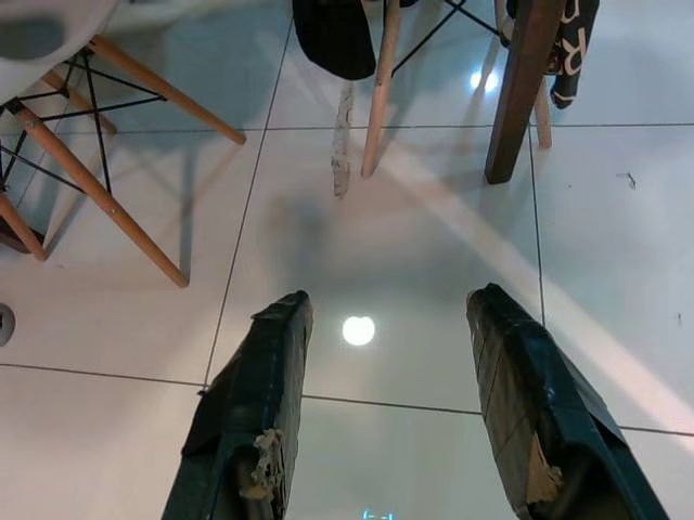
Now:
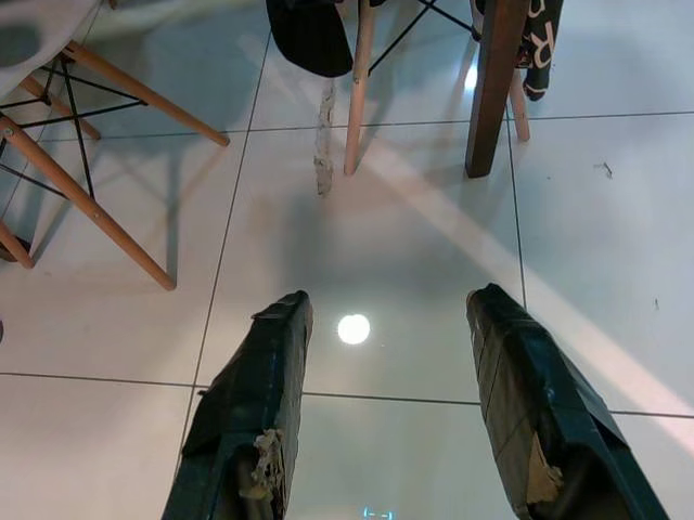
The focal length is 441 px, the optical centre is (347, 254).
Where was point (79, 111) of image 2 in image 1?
[99, 104]
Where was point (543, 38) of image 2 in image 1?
[575, 44]
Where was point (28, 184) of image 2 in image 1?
[44, 176]
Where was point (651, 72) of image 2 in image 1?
[678, 81]
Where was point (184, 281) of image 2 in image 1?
[197, 278]
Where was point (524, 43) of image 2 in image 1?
[554, 49]
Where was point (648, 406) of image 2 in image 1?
[670, 424]
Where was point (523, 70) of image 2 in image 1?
[551, 77]
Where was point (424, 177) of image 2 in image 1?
[442, 181]
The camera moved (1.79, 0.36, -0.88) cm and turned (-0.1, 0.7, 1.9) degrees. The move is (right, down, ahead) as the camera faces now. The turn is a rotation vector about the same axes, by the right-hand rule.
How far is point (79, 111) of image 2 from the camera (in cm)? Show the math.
Match in image 1: (99, 104)
Lens distortion: small
Corrected for the turn = (99, 104) rotated by (0.1, -0.7, -1.9) degrees = (87, 111)
Shift in x = 87 − 79 = 8 px, too small to triangulate
Depth ≈ 105.7 cm
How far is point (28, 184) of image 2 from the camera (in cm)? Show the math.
Match in image 1: (44, 176)
Lens distortion: small
Corrected for the turn = (44, 176) rotated by (0.1, -0.7, -1.9) degrees = (33, 185)
Shift in x = 33 − 28 = 5 px, too small to triangulate
Depth ≈ 98.5 cm
